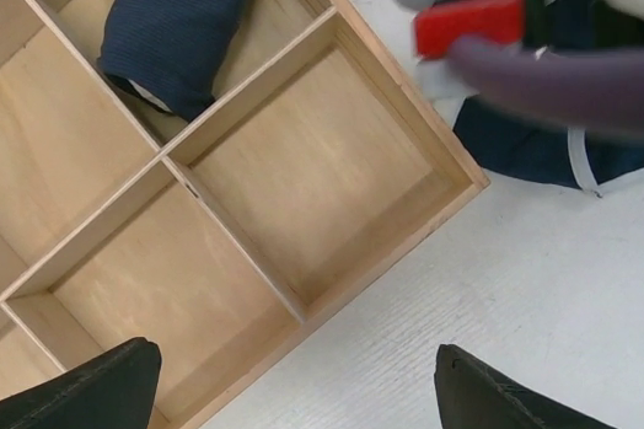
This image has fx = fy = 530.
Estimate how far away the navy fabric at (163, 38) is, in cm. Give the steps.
True span ≈ 5.6 cm
Edges: (106, 20), (222, 58)
Apparent span = √((222 − 106)² + (58 − 20)²) = 122 px
Distance = focal length × true span ÷ apparent span = 530 × 5.6 ÷ 122 = 24.3 cm
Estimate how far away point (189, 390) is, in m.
0.316
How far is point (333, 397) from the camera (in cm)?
32.1
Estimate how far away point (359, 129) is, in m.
0.297
